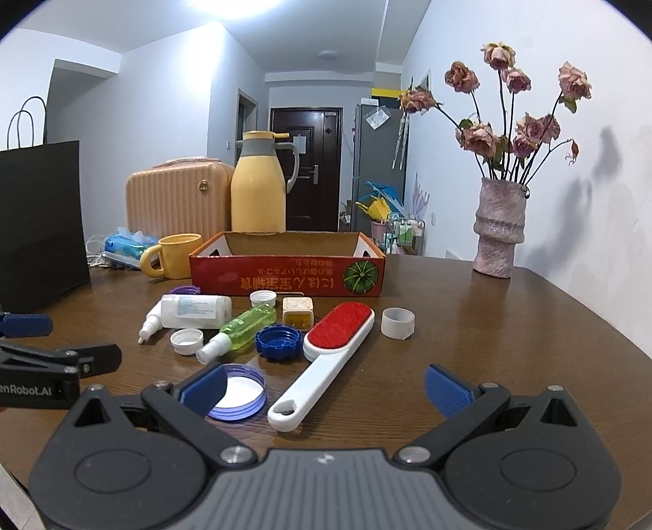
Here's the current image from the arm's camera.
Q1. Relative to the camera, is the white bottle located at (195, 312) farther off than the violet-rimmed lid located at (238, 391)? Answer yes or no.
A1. Yes

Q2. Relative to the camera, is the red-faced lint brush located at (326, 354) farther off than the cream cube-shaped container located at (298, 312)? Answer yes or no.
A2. No

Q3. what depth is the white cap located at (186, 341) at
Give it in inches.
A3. It's roughly 13.6in from the lens.

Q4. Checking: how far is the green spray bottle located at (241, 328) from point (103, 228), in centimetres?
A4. Close to 377.6cm.

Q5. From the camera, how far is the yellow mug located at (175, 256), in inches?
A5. 21.9in from the camera.

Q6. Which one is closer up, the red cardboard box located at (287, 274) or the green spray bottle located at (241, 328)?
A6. Closer: the green spray bottle

